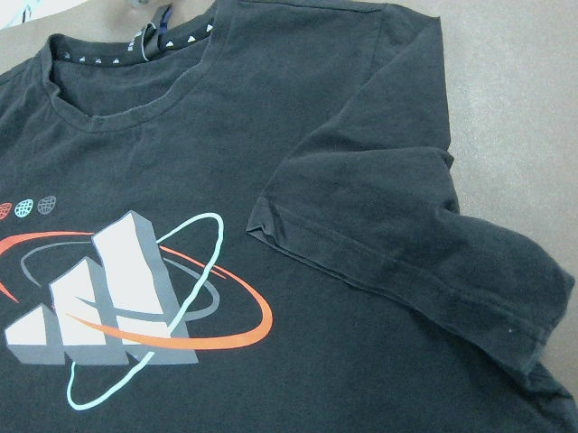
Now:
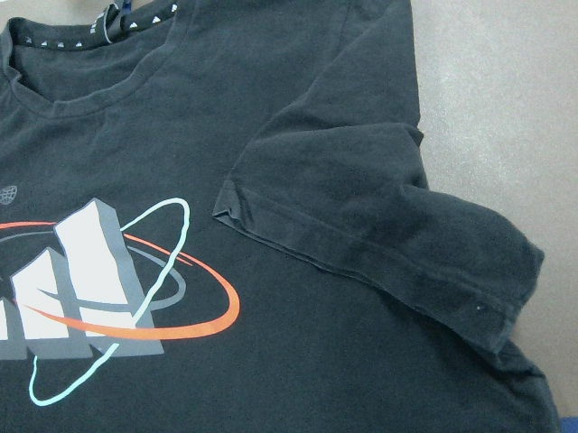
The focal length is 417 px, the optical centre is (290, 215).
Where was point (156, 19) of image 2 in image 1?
[191, 38]
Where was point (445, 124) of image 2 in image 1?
[475, 148]
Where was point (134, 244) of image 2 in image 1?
[169, 256]
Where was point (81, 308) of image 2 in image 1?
[118, 317]
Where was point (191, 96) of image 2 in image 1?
[226, 114]
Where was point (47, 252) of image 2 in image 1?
[85, 261]
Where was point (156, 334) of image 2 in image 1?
[191, 344]
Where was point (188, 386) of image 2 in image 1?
[221, 396]
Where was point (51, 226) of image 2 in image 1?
[89, 237]
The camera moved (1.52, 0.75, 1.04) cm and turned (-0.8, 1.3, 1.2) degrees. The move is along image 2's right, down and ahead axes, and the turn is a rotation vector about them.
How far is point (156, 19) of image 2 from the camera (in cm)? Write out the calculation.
Same point in image 1: (191, 38)
Lens distortion: small
Corrected for the turn = (191, 38) rotated by (0.8, -1.3, -1.2) degrees = (177, 32)
Parallax in x = 177 − 156 = 21 px
Pixels from centre = 177 − 290 = -113 px
Depth = (focal length × move right − pixels from centre × move ahead) / parallax = (417 × 1.52 − (-113) × 1.04) / 21 = (633.84 − (-117.52)) / 21 = 751.36 / 21 = 35.8 cm
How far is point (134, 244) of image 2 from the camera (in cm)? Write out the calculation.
Same point in image 1: (169, 256)
Lens distortion: small
Corrected for the turn = (169, 256) rotated by (0.8, -1.3, -1.2) degrees = (160, 253)
Parallax in x = 160 − 134 = 26 px
Pixels from centre = 160 − 290 = -130 px
Depth = (focal length × move right − pixels from centre × move ahead) / parallax = (417 × 1.52 − (-130) × 1.04) / 26 = (633.84 − (-135.2)) / 26 = 769.04 / 26 = 29.6 cm
